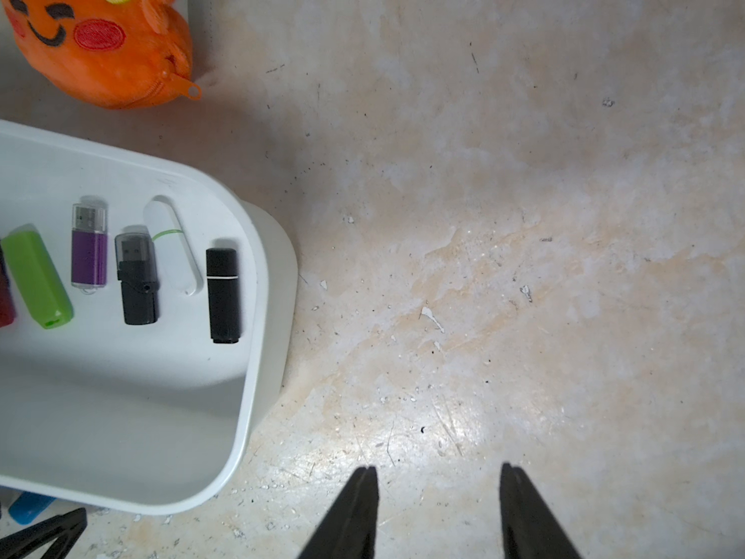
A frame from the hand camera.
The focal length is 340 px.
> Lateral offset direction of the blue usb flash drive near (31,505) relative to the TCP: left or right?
Left.
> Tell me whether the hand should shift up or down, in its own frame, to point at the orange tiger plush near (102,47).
Up.
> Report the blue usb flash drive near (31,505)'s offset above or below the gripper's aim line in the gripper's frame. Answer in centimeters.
13.1 cm down.
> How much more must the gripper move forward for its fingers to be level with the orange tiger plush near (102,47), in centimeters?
13.3 cm.
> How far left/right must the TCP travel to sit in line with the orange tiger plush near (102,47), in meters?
0.158 m to the left.
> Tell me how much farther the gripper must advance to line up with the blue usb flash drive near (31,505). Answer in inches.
3.2 in.
